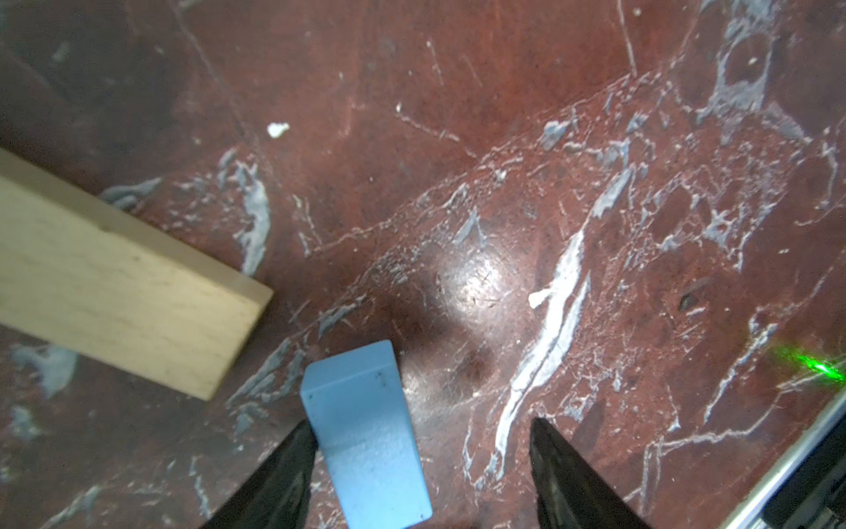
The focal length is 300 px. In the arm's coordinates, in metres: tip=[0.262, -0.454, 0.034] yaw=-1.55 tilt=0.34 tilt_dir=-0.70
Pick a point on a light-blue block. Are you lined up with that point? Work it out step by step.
Light-blue block: at (350, 393)
Going straight down, the gripper lands at: (412, 398)
Offset right in the image ≈ -0.022 m
Offset up in the image ≈ 0.015 m
Image right, in the arm's axes = (cos(yaw), sin(yaw)) = (cos(-1.55), sin(-1.55)) = (0.021, -1.000)
Image up, in the arm's axes = (-sin(yaw), cos(yaw)) = (1.000, 0.021)
Move = offset right · image right + offset up · image up = -0.022 · (0.021, -1.000) + 0.015 · (1.000, 0.021) = (0.015, 0.022) m
New position = tip + move = (0.262, -0.454) + (0.015, 0.022) = (0.277, -0.432) m
Distance to move = √(0.015² + 0.022²) = 0.027 m
Lined up (within 0.02 m)? 0.027 ≥ 0.02, so no
